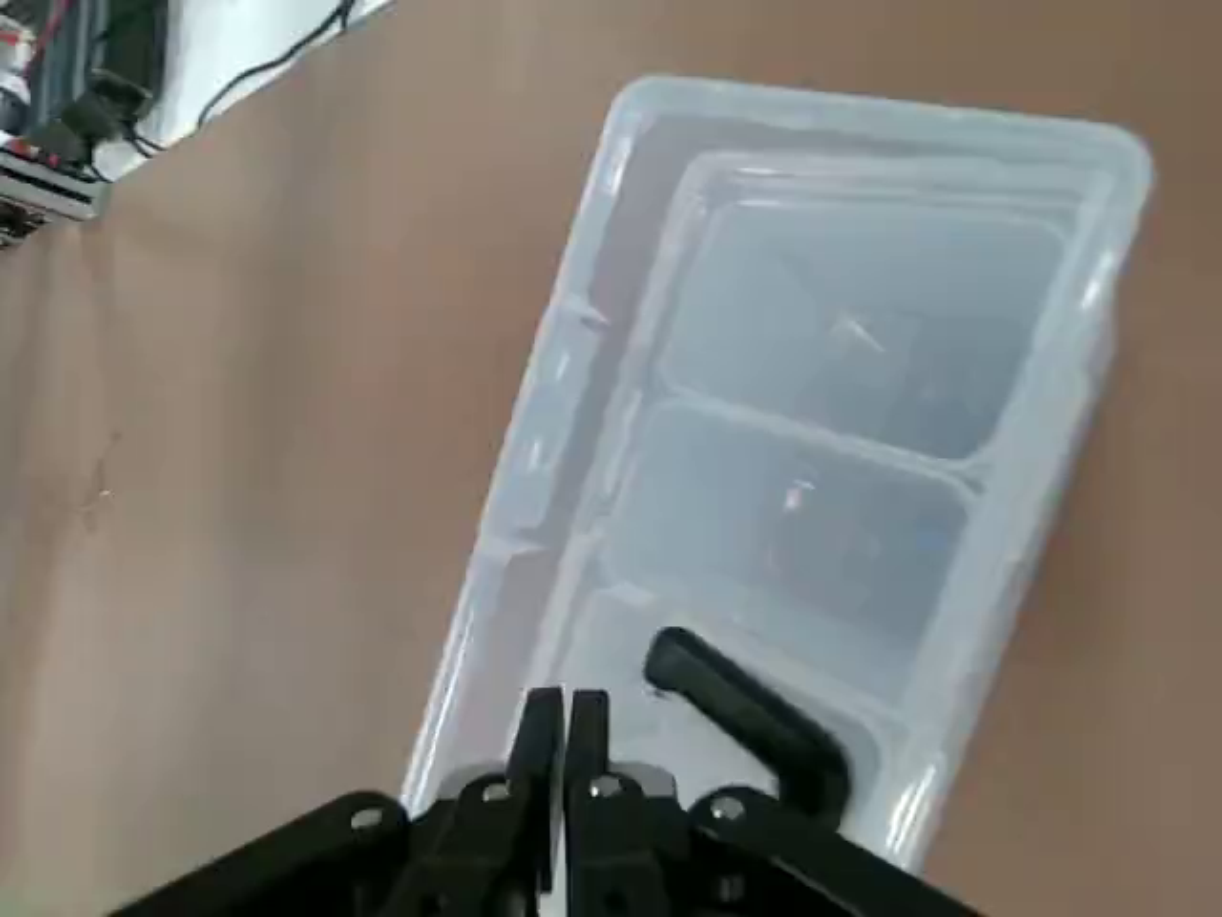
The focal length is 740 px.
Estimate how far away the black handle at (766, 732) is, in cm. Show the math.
Actual size ≈ 5.3 cm
Edges: (660, 635), (847, 806)
Size in the image = √((847 - 660)² + (806 - 635)²) = 253 px
Depth = focal length × actual size / size in the image = 740 × 5.3 / 253 = 15.5 cm
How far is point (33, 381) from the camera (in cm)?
90.6
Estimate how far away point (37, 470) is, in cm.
85.0
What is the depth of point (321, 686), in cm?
44.3
